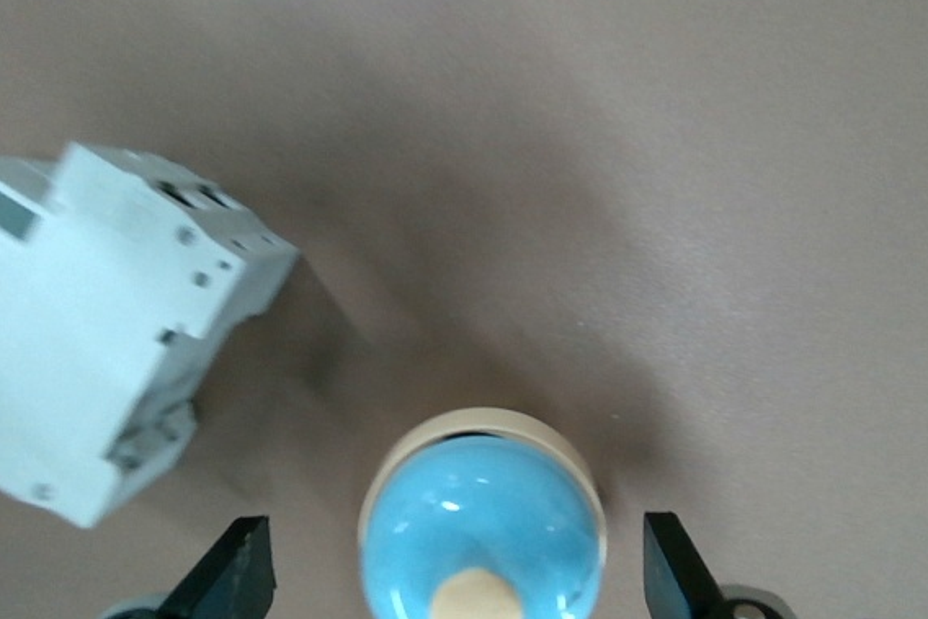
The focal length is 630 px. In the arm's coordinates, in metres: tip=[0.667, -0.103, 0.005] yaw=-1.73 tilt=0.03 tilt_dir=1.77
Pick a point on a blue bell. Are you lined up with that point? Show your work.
Blue bell: pixel (481, 557)
Where the gripper would land: (457, 525)
Error right in the image ~ 0.008 m
Error up in the image ~ 0.006 m (measured in the arm's xy plane; from this camera angle, the point appears below the landing spot)
Image right, in the arm's axes = (cos(yaw), sin(yaw)) = (cos(-1.73), sin(-1.73)) = (-0.159, -0.987)
Image up, in the arm's axes = (-sin(yaw), cos(yaw)) = (0.987, -0.159)
Move = error right * image right + error up * image up = 0.008 * (-0.159, -0.987) + 0.006 * (0.987, -0.159) = (0.005, -0.009) m
New position = tip + move = (0.667, -0.103) + (0.005, -0.009) = (0.672, -0.112) m
Distance to move = sqrt(0.005**2 + (-0.009)**2) = 0.010 m
Lined up (within 0.02 m)? 0.010 < 0.02, so yes
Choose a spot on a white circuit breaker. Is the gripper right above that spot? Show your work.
White circuit breaker: pixel (95, 335)
Where the gripper would land: (457, 525)
Error right in the image ~ -0.074 m
Error up in the image ~ 0.055 m
Image right, in the arm's axes = (cos(yaw), sin(yaw)) = (cos(-1.73), sin(-1.73)) = (-0.159, -0.987)
Image up, in the arm's axes = (-sin(yaw), cos(yaw)) = (0.987, -0.159)
Move = error right * image right + error up * image up = -0.074 * (-0.159, -0.987) + 0.055 * (0.987, -0.159) = (0.066, 0.064) m
New position = tip + move = (0.667, -0.103) + (0.066, 0.064) = (0.733, -0.039) m
Distance to move = sqrt(0.066**2 + 0.064**2) = 0.092 m
Lined up (within 0.02 m)? 0.092 >= 0.02, so no
